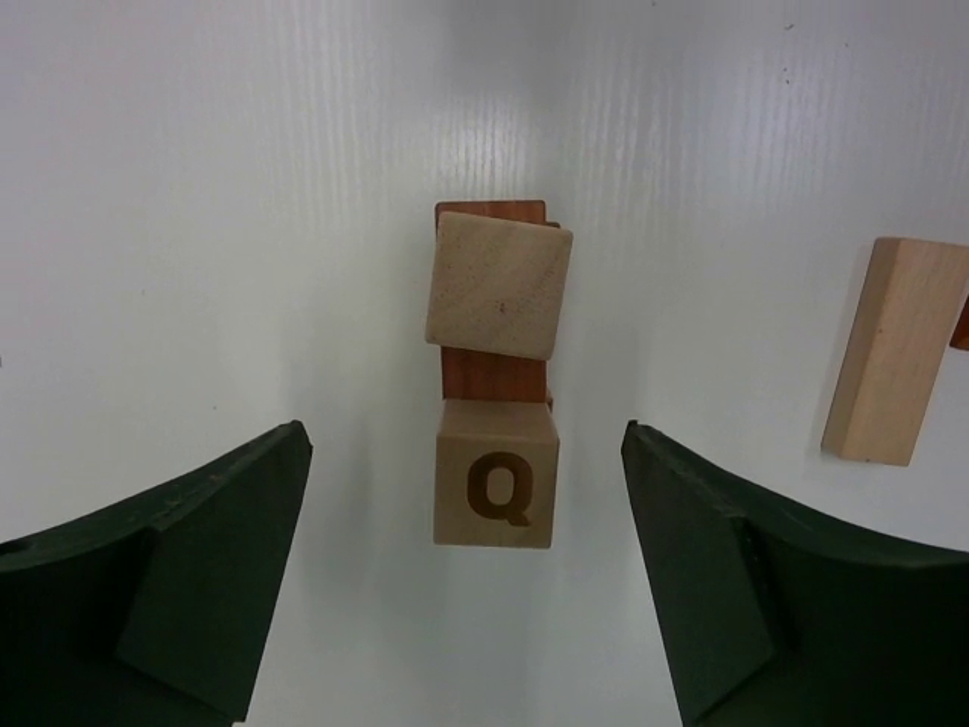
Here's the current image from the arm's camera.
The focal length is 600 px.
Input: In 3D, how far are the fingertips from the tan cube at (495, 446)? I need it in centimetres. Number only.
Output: 1.2
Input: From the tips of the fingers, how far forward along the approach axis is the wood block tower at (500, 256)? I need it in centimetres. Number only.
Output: 2.0
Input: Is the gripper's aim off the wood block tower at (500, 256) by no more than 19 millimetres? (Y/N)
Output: N
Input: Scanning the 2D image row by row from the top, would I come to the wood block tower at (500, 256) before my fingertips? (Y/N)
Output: Y
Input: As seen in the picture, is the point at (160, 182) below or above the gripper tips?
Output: above
